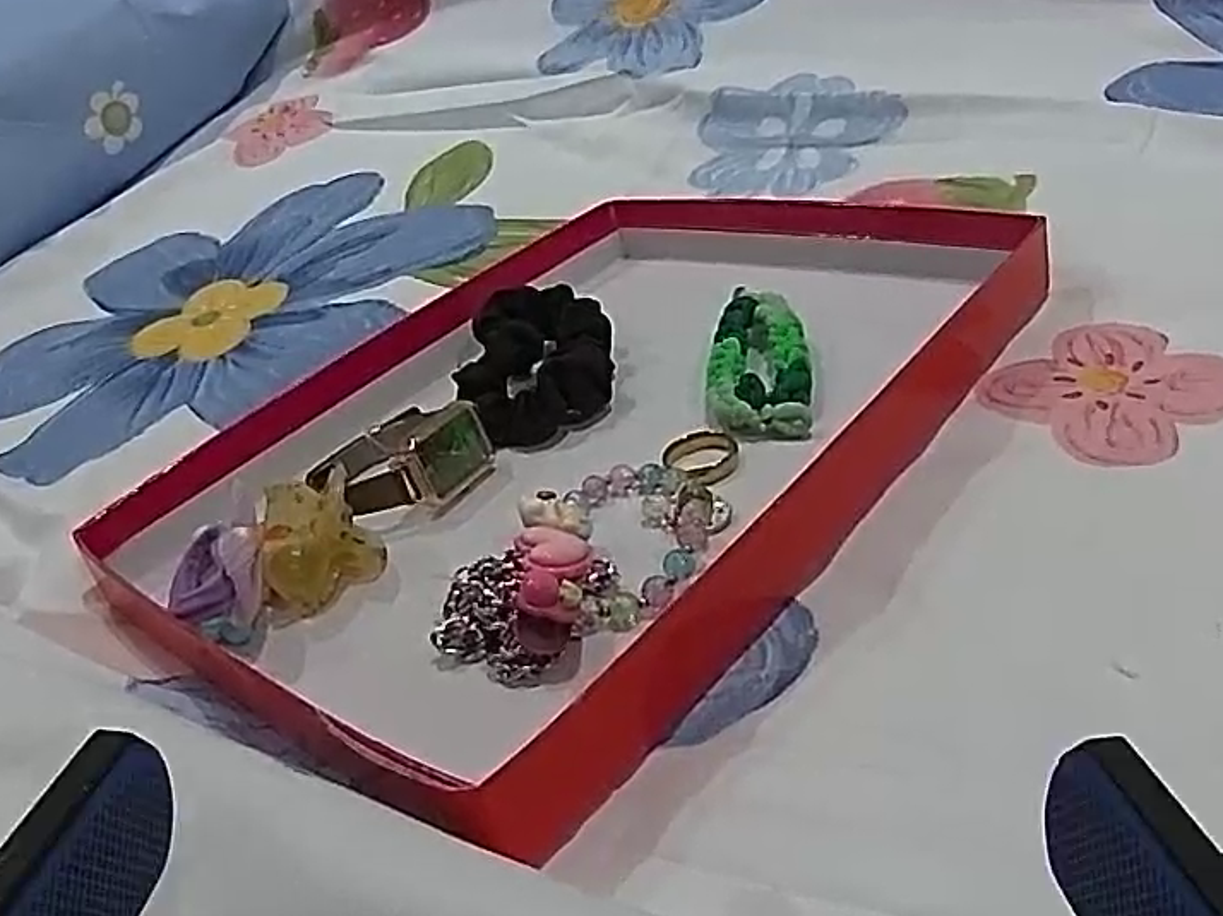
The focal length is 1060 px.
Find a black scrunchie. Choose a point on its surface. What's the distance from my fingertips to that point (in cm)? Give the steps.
Where the fingertips would meet: at (608, 725), depth: about 12.9 cm
Black scrunchie: at (545, 368), depth: about 35.9 cm
Forward = object depth - fingertip depth = 35.9 - 12.9 = 23.0 cm
Right of the fingertips: about -2.0 cm
Down from the fingertips: about -5.9 cm
Distance = sqrt(forward^2 + right^2 + down^2) = sqrt(23.0^2 + (-2.0)^2 + (-5.9)^2) = 23.8 cm
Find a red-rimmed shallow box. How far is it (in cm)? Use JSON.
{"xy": [906, 300], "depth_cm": 37.6}
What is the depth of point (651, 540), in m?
0.287
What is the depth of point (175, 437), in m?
0.390
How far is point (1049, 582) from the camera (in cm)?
23.4
